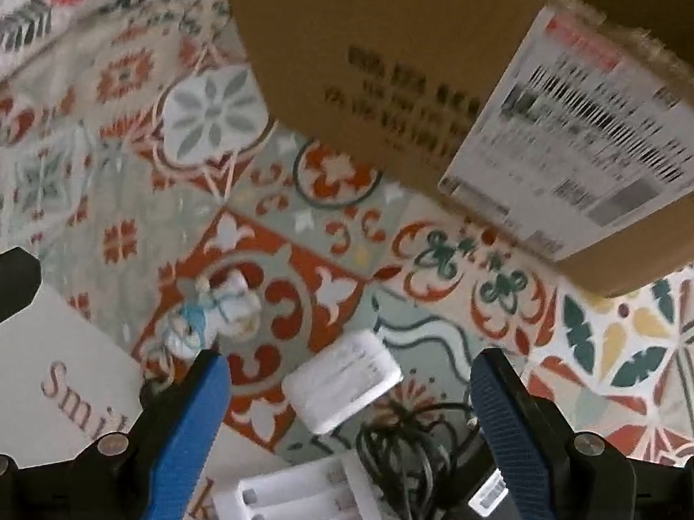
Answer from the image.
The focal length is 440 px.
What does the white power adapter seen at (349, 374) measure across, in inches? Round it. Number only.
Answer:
1
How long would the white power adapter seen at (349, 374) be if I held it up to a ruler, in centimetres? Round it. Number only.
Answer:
4
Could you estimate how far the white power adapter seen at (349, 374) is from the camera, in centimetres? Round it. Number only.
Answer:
17
